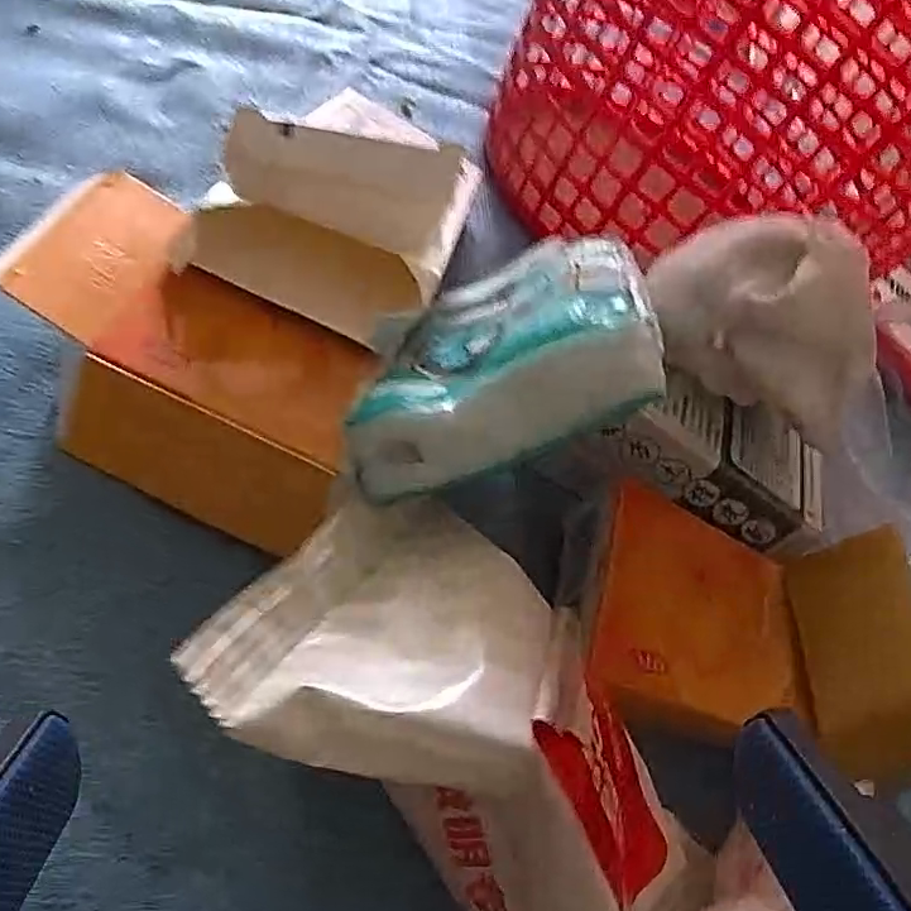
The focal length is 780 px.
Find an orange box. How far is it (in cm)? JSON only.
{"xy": [206, 397], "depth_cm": 13.7}
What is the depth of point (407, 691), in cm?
10.4
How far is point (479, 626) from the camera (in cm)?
11.9
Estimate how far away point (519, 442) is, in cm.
12.4
